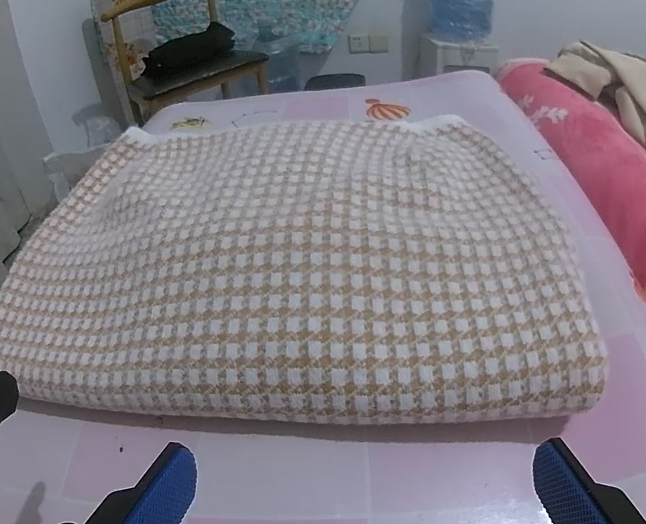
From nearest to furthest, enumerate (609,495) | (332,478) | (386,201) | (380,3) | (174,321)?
(609,495) → (332,478) → (174,321) → (386,201) → (380,3)

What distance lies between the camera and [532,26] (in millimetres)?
1500

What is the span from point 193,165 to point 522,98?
19.29 inches

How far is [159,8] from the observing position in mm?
1543

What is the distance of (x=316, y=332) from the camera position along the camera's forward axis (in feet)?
0.719

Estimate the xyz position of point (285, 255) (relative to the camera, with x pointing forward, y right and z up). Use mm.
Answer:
(247, -22, 4)

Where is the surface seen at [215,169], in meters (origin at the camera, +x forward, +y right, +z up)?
(0.335, -0.089, 0.078)

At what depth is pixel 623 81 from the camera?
1.528 ft

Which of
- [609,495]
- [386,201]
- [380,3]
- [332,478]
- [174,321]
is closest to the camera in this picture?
[609,495]

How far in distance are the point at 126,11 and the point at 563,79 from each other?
133.2 centimetres

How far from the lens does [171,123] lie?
0.631 m

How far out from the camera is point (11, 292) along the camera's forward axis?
29.2 cm

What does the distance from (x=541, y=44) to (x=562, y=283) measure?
1.881 metres

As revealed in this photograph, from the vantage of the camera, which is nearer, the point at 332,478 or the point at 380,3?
the point at 332,478

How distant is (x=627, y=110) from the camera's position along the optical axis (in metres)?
0.450

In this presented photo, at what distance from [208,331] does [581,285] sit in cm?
22.2

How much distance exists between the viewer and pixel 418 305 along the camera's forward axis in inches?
8.99

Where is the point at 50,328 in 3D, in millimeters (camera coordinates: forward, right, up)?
(271, -211, -41)

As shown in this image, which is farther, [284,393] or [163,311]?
[163,311]

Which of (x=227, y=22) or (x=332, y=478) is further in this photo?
(x=227, y=22)

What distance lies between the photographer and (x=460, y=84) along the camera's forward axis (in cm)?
61.2

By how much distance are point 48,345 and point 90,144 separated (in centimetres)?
166.5

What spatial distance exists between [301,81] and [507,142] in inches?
60.05
